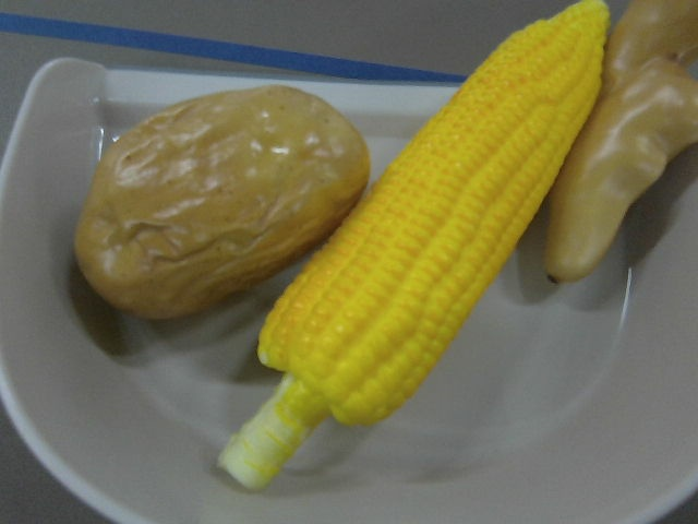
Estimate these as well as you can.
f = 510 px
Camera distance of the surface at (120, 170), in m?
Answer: 0.142m
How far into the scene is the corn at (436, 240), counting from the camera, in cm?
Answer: 14.3cm
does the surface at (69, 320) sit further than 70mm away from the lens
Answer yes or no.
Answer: yes
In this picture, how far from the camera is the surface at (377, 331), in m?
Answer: 0.134m
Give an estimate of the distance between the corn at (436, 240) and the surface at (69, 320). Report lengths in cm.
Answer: 11.1cm
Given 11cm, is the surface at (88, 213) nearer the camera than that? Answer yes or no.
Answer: no
